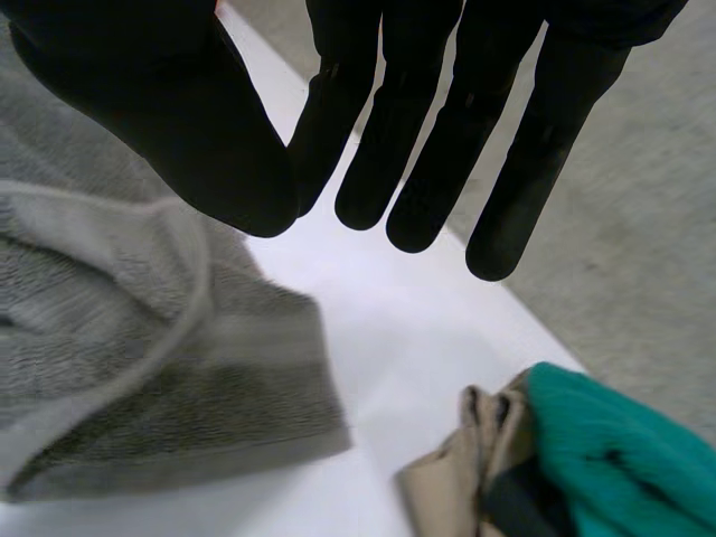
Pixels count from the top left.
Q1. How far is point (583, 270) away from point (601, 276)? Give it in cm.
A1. 2.4

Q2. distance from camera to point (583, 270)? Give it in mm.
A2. 605

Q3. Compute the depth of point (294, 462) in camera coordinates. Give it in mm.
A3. 262

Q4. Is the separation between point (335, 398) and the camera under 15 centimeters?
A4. no

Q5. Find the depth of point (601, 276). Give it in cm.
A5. 59.5

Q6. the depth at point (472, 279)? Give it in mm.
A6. 605

